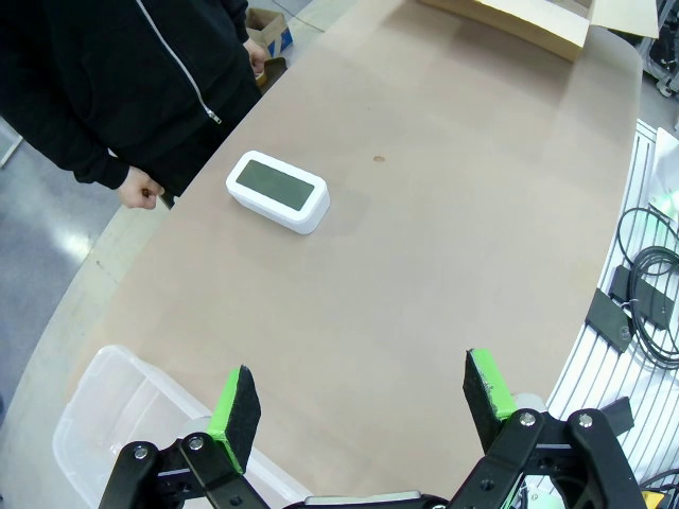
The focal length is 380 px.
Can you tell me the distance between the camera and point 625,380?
0.51m

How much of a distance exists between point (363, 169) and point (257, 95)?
399 mm

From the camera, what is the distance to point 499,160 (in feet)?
1.69

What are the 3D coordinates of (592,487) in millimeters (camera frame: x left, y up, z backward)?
(-65, -59, -70)

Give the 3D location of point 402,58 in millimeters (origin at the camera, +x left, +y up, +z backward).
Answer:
(-111, 348, -598)

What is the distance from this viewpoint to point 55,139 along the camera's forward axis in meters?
0.49

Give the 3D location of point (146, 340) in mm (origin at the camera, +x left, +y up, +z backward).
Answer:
(276, -118, -498)

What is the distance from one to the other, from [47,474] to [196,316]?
1.76 metres

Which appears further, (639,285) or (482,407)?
(639,285)

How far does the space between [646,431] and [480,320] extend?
0.44 metres

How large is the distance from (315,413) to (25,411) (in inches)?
76.52

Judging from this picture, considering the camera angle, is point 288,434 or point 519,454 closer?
point 519,454

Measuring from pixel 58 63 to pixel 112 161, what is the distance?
230mm

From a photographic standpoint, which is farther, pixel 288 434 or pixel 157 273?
pixel 157 273

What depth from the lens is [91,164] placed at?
571 millimetres

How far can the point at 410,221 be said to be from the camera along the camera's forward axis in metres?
0.50

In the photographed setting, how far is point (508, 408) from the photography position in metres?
0.10

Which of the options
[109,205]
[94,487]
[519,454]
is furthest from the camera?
[109,205]

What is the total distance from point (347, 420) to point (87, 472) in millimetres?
365

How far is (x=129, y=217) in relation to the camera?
161.1 centimetres

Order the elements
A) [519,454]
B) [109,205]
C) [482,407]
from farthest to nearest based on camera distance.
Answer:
[109,205], [482,407], [519,454]

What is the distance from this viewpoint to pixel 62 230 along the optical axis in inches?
65.92

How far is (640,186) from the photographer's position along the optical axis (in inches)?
24.30
